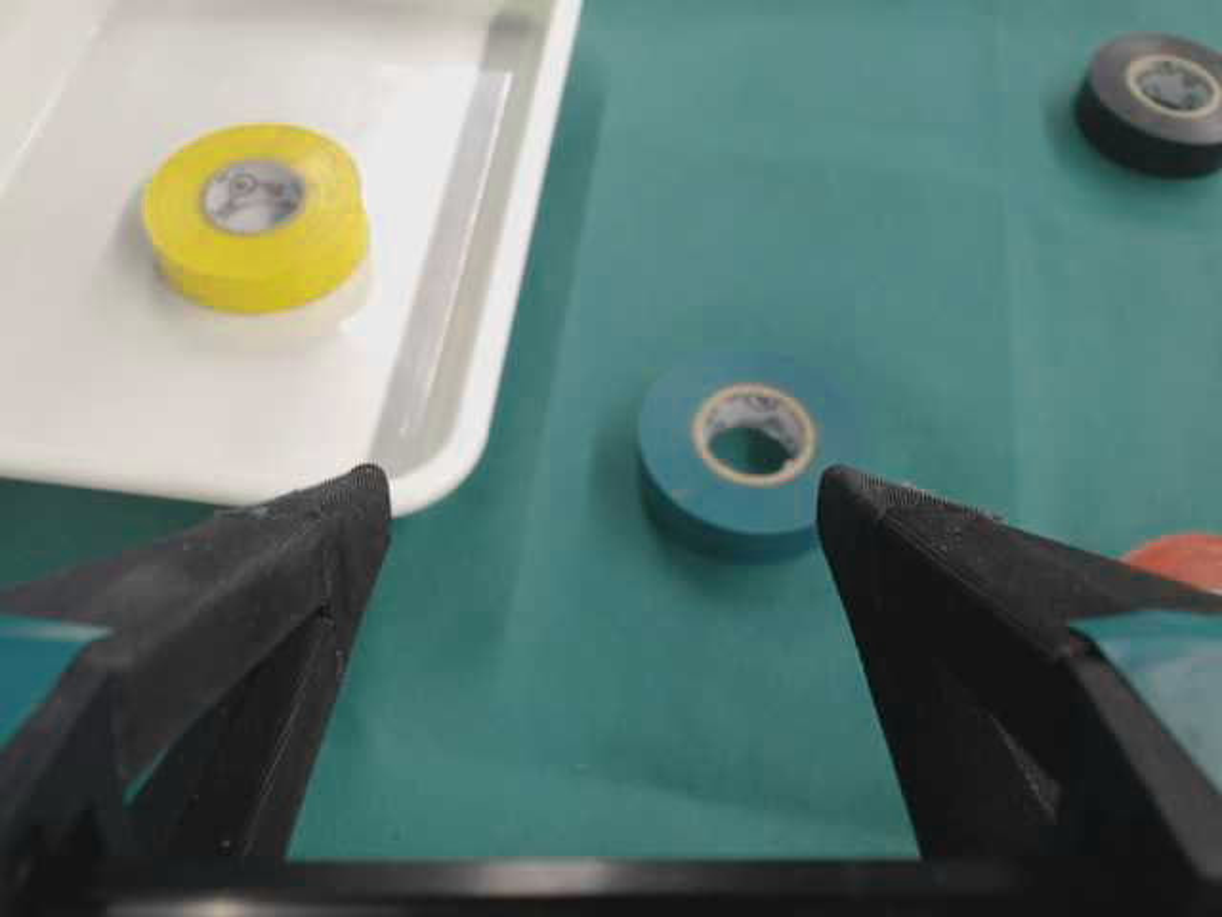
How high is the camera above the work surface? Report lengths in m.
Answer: 0.322 metres
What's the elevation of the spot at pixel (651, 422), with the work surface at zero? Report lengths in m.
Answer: 0.017 metres
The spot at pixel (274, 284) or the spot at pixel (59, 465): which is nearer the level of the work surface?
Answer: the spot at pixel (274, 284)
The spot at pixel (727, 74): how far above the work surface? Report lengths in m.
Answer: 0.000 metres
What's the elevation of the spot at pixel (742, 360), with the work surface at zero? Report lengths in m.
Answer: 0.016 metres
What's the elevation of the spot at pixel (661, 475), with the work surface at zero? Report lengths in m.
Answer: 0.017 metres
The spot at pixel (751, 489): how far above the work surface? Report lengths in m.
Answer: 0.017 metres
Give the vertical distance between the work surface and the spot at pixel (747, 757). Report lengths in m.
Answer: 0.000 metres
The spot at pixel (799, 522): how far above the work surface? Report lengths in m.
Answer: 0.018 metres
